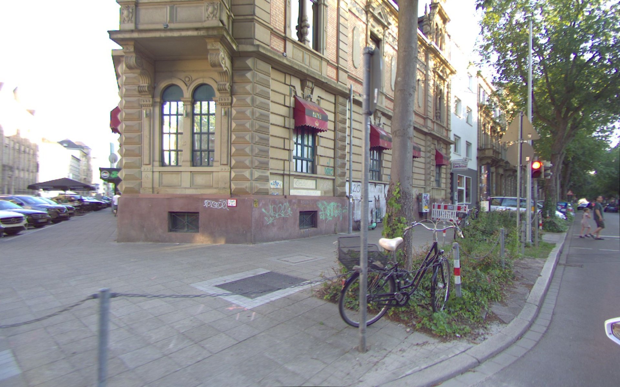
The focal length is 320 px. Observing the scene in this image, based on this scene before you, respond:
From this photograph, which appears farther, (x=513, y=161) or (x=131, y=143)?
(x=131, y=143)

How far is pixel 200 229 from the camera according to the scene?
8.61 m

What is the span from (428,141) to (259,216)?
44.9ft

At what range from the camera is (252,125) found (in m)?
8.58

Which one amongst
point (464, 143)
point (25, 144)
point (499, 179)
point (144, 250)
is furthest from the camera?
point (25, 144)

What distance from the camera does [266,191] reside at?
907 cm

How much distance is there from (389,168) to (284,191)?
5.39 m

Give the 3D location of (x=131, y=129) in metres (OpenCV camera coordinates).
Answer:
(-5.05, -1.79, 8.90)

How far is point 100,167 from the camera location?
80.6ft

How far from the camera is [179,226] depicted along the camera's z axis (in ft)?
29.4

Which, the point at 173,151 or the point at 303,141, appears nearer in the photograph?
the point at 173,151

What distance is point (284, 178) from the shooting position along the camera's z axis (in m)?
9.72

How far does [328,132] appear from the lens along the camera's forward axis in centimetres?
1149

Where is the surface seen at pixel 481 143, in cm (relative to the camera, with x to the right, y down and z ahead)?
(1631, -486, 3071)

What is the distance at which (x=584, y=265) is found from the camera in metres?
7.78

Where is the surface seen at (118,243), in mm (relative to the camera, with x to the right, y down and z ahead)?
(-5115, 1219, 8388)

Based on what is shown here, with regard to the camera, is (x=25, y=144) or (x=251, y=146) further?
(x=25, y=144)

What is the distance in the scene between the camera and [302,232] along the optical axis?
10.1 meters

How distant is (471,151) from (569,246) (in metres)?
18.6

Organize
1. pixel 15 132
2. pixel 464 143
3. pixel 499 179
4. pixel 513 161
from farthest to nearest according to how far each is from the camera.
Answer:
1. pixel 15 132
2. pixel 499 179
3. pixel 464 143
4. pixel 513 161

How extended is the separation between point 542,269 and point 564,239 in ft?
26.2

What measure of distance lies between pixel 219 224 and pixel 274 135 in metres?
2.93

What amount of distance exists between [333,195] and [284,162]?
8.53 feet
